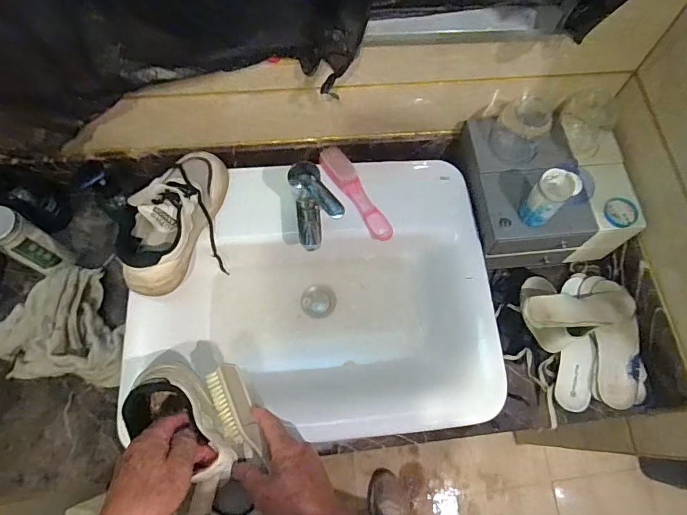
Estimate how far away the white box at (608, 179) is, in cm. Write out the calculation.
Endpoints: (568, 114), (572, 263)
Physical size ~ 26.6 cm
Size in the image = sqrt((572 - 568)**2 + (263 - 114)**2) = 149 px
Focal length ~ 420 px
Depth = focal length * physical size / size in the image = 420 * 26.6 / 149 = 75.0 cm
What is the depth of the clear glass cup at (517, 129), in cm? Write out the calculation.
Endpoints: (539, 98), (500, 159)
Physical size ~ 11.8 cm
Size in the image = sqrt((539 - 500)**2 + (159 - 98)**2) = 72 px
Depth = focal length * physical size / size in the image = 420 * 11.8 / 72 = 68.8 cm
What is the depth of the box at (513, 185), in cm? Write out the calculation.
Endpoints: (494, 118), (494, 269)
Physical size ~ 27.5 cm
Size in the image = 269 - 118 = 151 px
Depth = focal length * physical size / size in the image = 420 * 27.5 / 151 = 76.5 cm
